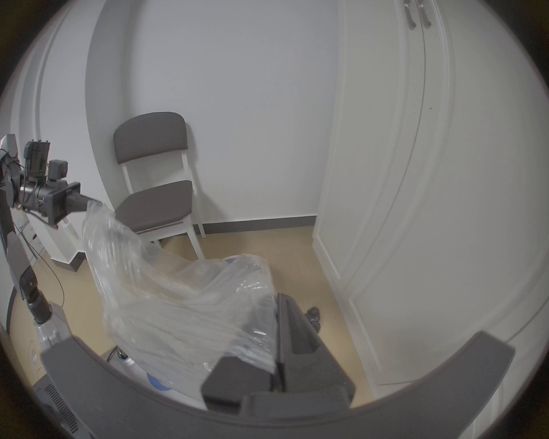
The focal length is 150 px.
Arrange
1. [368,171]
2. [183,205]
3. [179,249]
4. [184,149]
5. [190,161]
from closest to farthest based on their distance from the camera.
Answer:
[368,171], [183,205], [184,149], [190,161], [179,249]

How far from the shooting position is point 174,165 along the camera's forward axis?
2.312 ft

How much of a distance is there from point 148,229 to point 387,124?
78.9 cm

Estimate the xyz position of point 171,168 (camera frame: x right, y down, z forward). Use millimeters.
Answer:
(-584, -293, 711)

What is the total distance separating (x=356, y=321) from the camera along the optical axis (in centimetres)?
45.0

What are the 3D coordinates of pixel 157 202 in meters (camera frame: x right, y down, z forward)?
(-0.473, -0.069, 0.498)

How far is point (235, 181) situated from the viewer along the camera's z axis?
837 mm

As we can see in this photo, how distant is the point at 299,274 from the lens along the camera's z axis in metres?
0.777

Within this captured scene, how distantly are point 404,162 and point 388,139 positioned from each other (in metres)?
0.080

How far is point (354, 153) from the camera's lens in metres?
0.441

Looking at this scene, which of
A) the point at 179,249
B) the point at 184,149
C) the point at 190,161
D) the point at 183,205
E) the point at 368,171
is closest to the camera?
the point at 368,171

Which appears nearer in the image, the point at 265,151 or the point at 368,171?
the point at 368,171

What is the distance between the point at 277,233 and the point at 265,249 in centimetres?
16.8

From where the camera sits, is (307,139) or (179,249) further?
(179,249)

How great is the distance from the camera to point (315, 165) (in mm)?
854

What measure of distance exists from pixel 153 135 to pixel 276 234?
93.8cm

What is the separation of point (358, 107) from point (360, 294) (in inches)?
25.09

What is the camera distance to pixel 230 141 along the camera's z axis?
70.2 centimetres

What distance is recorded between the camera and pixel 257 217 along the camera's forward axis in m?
1.012

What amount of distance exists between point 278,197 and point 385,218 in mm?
680

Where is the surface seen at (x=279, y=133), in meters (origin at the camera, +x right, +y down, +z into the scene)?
(0.027, -0.457, 0.717)

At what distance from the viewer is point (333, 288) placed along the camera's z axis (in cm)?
67.1

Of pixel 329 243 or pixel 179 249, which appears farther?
pixel 179 249
